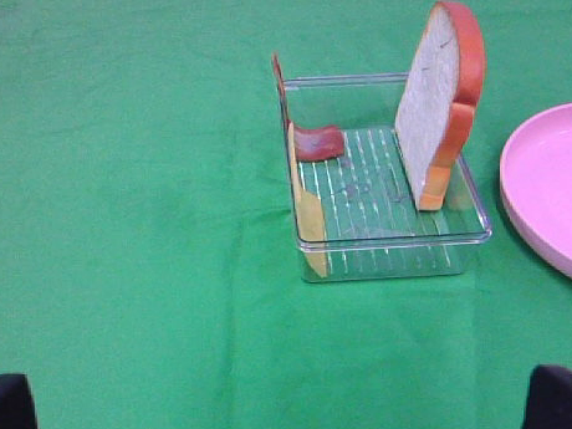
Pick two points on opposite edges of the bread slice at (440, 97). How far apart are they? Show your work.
Actual size ≈ 13.9 cm
Edges: (411, 190), (468, 9)
Size in the image = √((468 − 411)² + (190 − 9)²) = 190 px
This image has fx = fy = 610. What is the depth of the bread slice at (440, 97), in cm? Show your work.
Depth = focal length × actual size / size in the image = 610 × 13.9 / 190 = 44.6 cm
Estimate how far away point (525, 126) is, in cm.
51.3
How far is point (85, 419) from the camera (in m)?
0.38
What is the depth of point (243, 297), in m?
0.44
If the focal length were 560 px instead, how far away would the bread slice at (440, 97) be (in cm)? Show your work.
Depth = focal length × actual size / size in the image = 560 × 13.9 / 190 = 41.0 cm
